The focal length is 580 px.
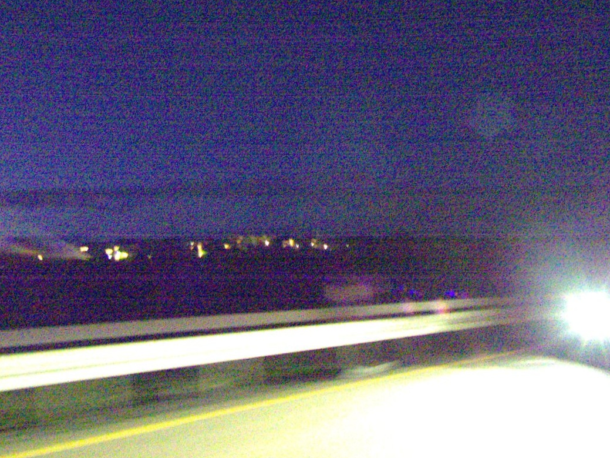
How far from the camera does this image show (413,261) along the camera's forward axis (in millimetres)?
45401

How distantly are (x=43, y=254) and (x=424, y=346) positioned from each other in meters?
68.8

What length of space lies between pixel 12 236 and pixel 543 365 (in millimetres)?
70435

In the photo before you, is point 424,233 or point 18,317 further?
point 424,233

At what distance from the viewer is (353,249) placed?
45.8 metres

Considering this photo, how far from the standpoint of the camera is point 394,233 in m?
49.0

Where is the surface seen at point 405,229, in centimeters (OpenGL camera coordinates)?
(812, -8, -4924)

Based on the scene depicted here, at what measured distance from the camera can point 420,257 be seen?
1773 inches

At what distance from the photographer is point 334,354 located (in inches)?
393

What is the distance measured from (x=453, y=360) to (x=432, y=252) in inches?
1472

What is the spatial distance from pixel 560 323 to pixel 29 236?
218 feet

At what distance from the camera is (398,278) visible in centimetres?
4496

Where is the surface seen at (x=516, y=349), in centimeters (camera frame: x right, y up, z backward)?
(375, -209, -1082)

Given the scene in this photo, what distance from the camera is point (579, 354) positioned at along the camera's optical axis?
10.3 meters

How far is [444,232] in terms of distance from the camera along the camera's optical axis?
146 feet

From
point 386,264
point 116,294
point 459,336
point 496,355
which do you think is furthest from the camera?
point 116,294

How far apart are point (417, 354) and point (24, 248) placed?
212 ft

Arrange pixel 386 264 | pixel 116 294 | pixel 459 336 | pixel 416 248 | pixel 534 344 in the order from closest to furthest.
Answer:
pixel 534 344 < pixel 459 336 < pixel 386 264 < pixel 416 248 < pixel 116 294

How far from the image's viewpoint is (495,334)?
45.7 ft

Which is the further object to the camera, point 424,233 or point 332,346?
point 424,233

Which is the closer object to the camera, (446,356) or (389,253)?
(446,356)

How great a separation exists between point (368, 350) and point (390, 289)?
3616 centimetres

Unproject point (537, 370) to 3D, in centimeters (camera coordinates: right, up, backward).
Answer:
(333, -197, -876)
